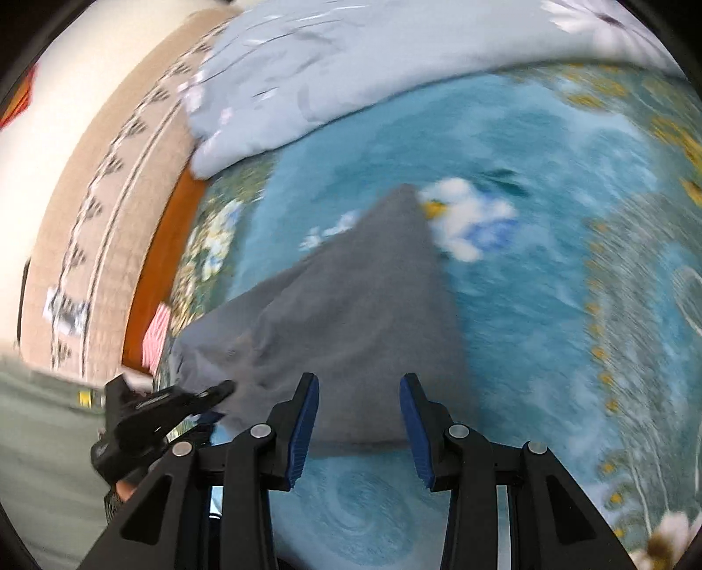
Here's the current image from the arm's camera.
Of the surface at <337, 492> and the surface at <225, 183>, the more remote from the camera is the surface at <225, 183>.
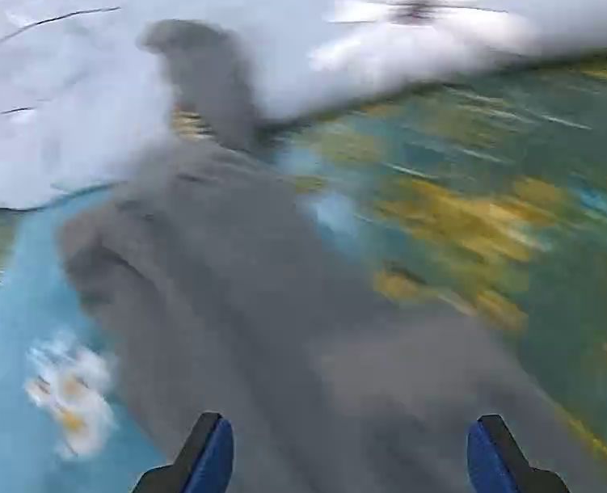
Of the surface at <588, 151> and the surface at <550, 457>, the more remote from the camera is the surface at <588, 151>.
